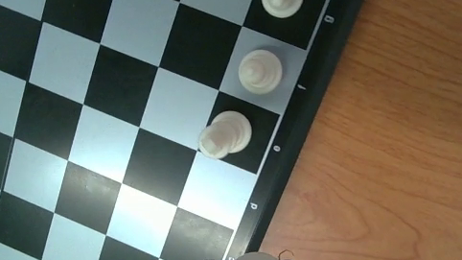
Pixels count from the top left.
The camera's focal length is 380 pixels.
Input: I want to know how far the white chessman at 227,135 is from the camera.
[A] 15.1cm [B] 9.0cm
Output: A
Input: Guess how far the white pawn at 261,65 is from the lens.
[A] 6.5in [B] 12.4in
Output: A
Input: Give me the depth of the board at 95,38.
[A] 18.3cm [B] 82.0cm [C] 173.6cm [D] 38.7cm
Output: A
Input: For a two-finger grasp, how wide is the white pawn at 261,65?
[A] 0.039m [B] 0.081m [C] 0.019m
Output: C
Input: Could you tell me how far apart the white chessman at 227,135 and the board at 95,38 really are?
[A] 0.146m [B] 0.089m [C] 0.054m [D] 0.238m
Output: B
